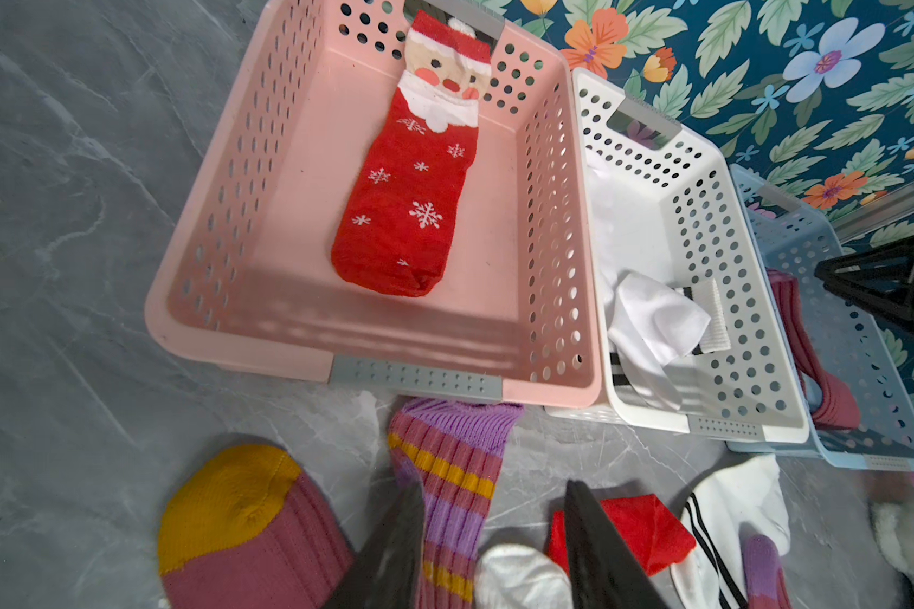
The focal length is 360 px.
(1) If a waterline drawn on the image rose steadily from its bottom edge, which of the red Santa sock at (408, 203) or the maroon striped sock at (449, 474) would it reach last?
Solution: the red Santa sock
(2) If a tag for the gripper must sit beside it facing away from the red Santa sock at (408, 203), should it go on the gripper's left or right side?
Solution: right
